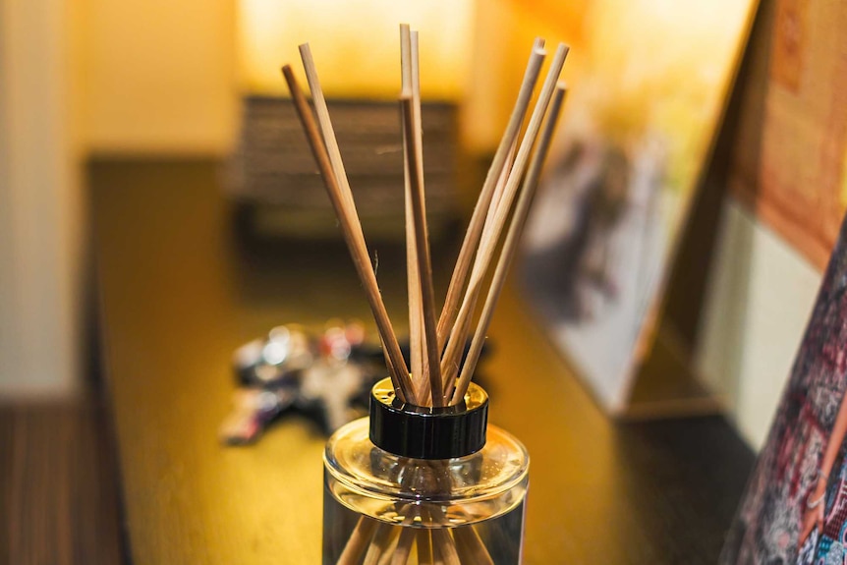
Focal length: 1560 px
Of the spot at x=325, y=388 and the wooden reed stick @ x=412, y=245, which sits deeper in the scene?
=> The more distant is the spot at x=325, y=388.
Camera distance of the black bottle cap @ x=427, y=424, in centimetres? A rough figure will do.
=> Roughly 42 cm.
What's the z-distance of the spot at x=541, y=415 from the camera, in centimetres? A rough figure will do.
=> 63 cm or so.
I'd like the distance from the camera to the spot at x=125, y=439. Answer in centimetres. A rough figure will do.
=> Depth: 60 cm.
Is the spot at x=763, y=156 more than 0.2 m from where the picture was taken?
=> Yep.
